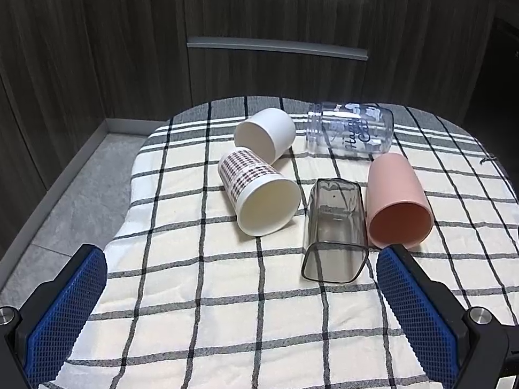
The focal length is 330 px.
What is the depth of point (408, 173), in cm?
34.4
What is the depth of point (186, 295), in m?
0.30
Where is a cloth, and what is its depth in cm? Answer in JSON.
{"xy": [211, 366], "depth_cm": 23.9}
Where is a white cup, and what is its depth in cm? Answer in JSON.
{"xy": [264, 200], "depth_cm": 33.3}
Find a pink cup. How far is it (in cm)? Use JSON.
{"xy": [386, 183], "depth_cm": 33.6}
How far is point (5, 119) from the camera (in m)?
0.72
